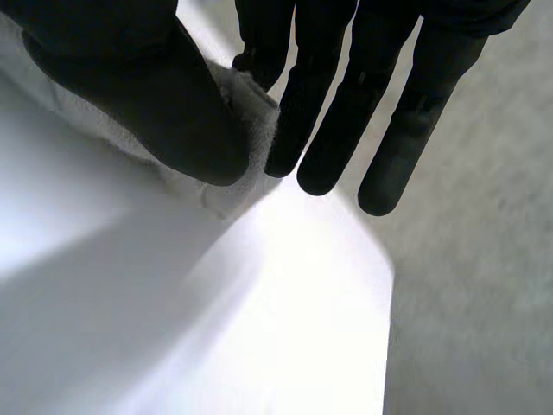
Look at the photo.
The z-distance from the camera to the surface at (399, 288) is 666 millimeters.
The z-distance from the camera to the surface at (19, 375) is 156 millimeters.
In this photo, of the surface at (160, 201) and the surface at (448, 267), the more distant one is the surface at (448, 267).
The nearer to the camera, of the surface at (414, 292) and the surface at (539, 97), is the surface at (539, 97).
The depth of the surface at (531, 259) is 564 millimeters.
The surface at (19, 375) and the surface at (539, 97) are 651 millimeters apart.
